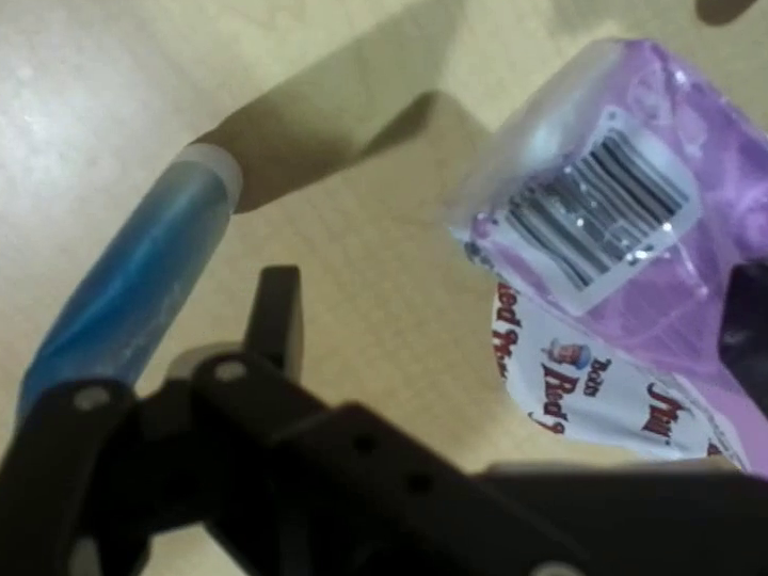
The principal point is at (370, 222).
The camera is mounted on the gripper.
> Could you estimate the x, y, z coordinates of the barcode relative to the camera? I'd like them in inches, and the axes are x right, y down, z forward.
(1.9, 0.0, 6.5)
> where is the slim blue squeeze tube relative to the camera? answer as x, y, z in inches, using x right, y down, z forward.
(-2.2, 0.8, 6.8)
